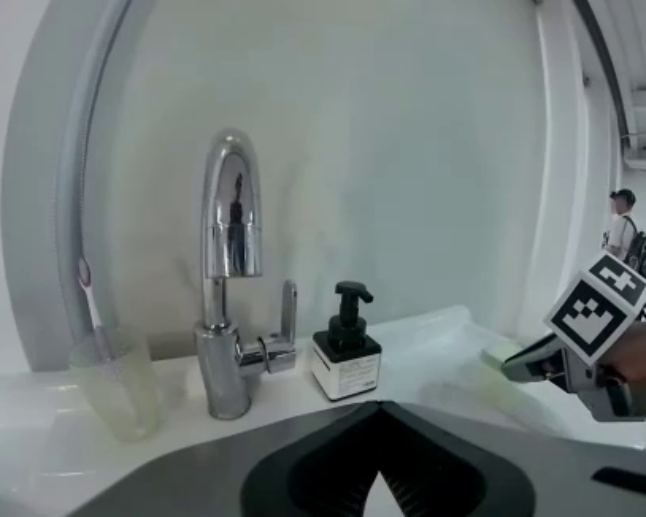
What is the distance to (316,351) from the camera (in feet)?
0.935

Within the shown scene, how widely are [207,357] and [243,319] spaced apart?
0.223 m

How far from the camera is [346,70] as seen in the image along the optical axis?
43.4cm

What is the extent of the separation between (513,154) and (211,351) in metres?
1.081

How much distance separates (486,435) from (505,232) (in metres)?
0.828

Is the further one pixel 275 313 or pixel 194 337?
pixel 275 313

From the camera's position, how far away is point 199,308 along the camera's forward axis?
1.322 feet

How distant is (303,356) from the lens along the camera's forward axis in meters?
0.316

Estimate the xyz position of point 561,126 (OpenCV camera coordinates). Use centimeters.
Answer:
(116.6, -73.6, 77.8)

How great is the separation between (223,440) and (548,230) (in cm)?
143.1

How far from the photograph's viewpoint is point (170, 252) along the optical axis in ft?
1.244

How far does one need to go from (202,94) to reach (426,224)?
548 millimetres

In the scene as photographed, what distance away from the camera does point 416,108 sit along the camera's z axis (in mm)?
511

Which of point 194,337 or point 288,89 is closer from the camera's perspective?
point 194,337

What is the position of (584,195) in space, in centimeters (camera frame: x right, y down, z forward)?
(133.6, -37.8, 78.5)

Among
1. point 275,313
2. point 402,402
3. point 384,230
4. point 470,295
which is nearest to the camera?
point 402,402

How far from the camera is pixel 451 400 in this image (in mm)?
270

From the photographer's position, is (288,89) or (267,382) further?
(288,89)

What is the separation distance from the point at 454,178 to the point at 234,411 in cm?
70.9

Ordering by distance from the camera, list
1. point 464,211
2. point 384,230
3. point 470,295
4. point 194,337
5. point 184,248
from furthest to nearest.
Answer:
point 470,295, point 464,211, point 384,230, point 184,248, point 194,337

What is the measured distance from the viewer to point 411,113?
19.99 inches

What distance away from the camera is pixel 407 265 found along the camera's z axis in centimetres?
56.8

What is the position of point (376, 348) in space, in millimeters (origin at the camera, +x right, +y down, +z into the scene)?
(62, 108, 268)
